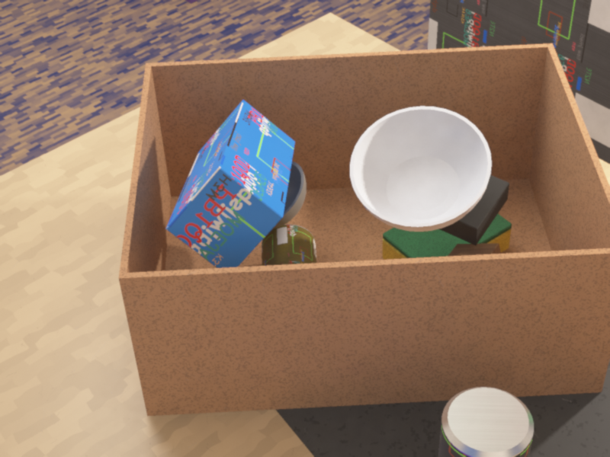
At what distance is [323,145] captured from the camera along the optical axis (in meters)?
1.106

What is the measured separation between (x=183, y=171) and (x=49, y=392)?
28.7cm

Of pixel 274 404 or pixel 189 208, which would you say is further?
pixel 274 404

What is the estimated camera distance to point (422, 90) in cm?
106.5

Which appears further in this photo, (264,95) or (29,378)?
(264,95)

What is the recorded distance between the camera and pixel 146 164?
0.959 metres

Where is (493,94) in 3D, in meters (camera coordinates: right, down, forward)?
(0.191, -0.136, 1.073)

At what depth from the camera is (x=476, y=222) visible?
92.6cm

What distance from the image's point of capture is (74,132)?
107.28 inches

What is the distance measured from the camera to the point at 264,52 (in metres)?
1.360

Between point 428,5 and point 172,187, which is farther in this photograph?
point 428,5

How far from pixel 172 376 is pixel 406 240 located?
27.6cm

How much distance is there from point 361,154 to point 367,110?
0.497 ft

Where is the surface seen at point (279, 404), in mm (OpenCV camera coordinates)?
(-22, 153, 924)

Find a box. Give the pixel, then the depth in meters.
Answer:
(235, 189), 0.834 meters

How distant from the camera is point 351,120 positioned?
42.78 inches

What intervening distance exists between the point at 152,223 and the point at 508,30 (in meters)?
0.717

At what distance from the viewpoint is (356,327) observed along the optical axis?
862 millimetres
